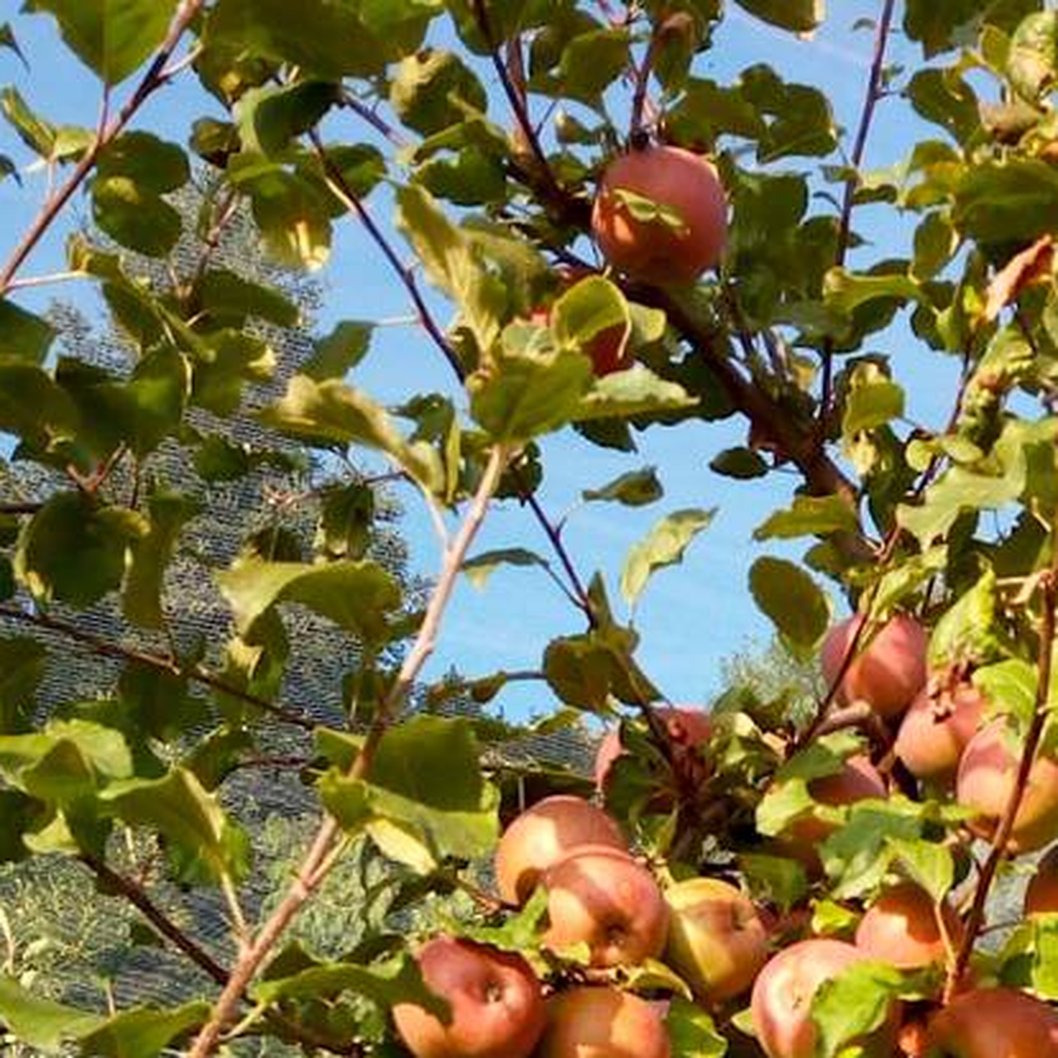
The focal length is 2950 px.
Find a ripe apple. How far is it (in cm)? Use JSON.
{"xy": [474, 1013], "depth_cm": 147.9}
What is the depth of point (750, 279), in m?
1.861
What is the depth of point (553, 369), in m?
1.320
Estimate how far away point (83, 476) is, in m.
1.674
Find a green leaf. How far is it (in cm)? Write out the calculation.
Position in the image: (313, 591)
Edge pixels: (215, 581), (397, 601)
Apparent span = sqrt((397 - 215)^2 + (601 - 581)^2) = 183 px
Actual span: about 8.5 cm
Depth = focal length * actual span / apparent span = 2950 * 8.5 / 183 = 137.0 cm
